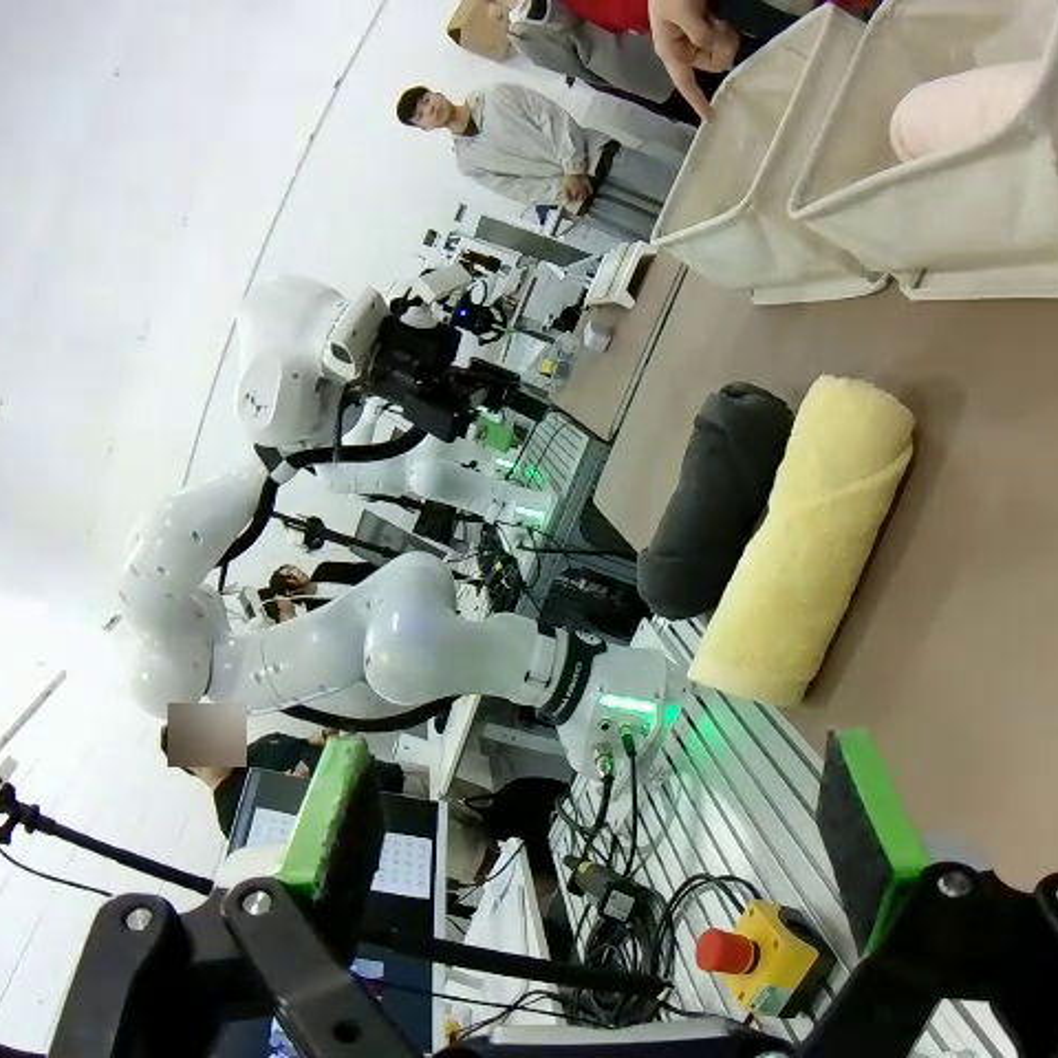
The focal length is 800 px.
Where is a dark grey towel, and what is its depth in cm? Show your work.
Location: (737, 441)
Opposite edges: (667, 615), (759, 391)
Apparent size = √((759 - 667)² + (615 - 391)²) = 242 px
Actual size ≈ 20.3 cm
Depth = focal length × actual size / apparent size = 800 × 20.3 / 242 = 67.1 cm
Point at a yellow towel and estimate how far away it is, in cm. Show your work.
Location: (785, 600)
Opposite edges: (745, 694), (874, 388)
Apparent size = √((874 - 745)² + (694 - 388)²) = 332 px
Actual size ≈ 21.1 cm
Depth = focal length × actual size / apparent size = 800 × 21.1 / 332 = 50.8 cm
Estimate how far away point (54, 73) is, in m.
3.36
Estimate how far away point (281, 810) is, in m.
1.20
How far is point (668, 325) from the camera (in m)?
1.14
